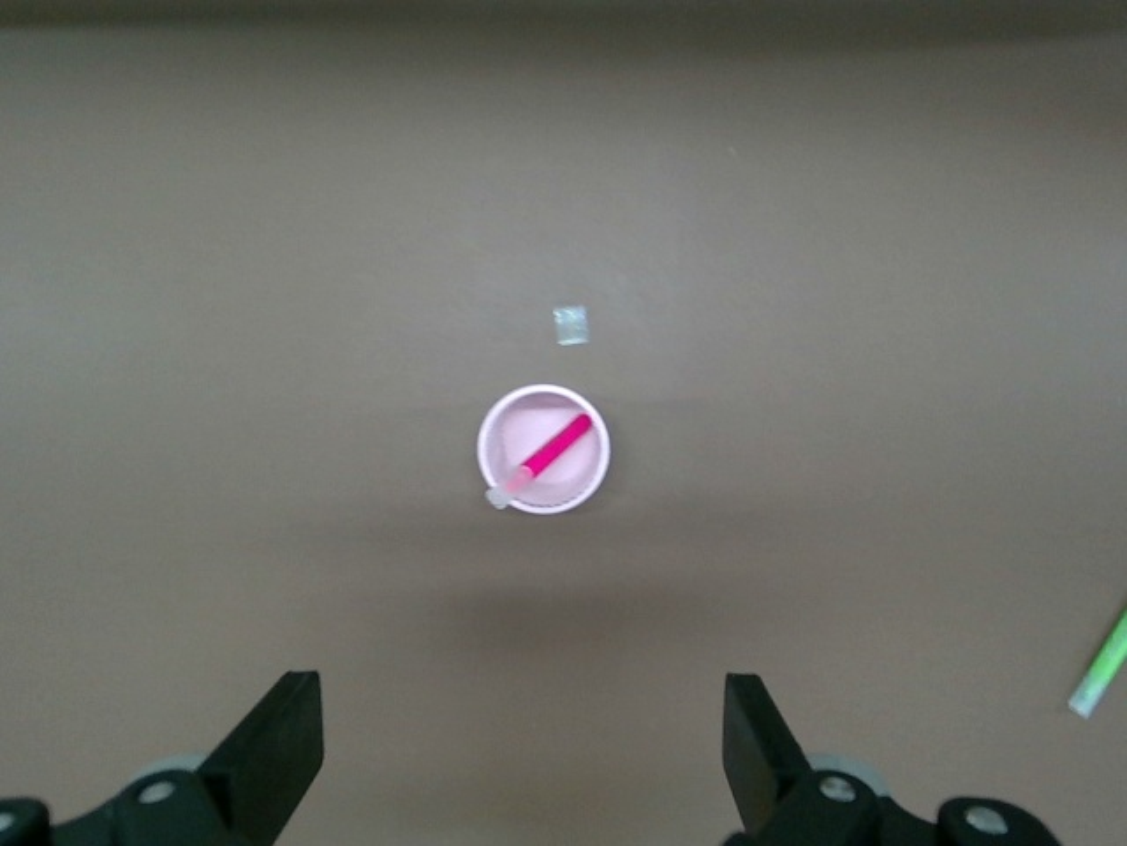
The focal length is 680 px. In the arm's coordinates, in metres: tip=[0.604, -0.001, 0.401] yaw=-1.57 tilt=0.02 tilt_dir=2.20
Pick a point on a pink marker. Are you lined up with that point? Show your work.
Pink marker: pixel (537, 462)
Spot straight below the gripper: (563, 460)
Offset right in the picture ≈ -0.017 m
Offset up in the picture ≈ 0.006 m
Picture right, in the arm's axes = (cos(yaw), sin(yaw)) = (cos(-1.57), sin(-1.57)) = (0.001, -1.000)
Picture up, in the arm's axes = (-sin(yaw), cos(yaw)) = (1.000, 0.001)
Move = offset right · picture right + offset up · picture up = -0.017 · (0.001, -1.000) + 0.006 · (1.000, 0.001) = (0.006, 0.017) m
Target = tip + move = (0.604, -0.001) + (0.006, 0.017) = (0.610, 0.016) m
Length of the move = √(0.006² + 0.017²) = 0.018 m
Lined up (within 0.02 m)? 0.018 < 0.02, so yes
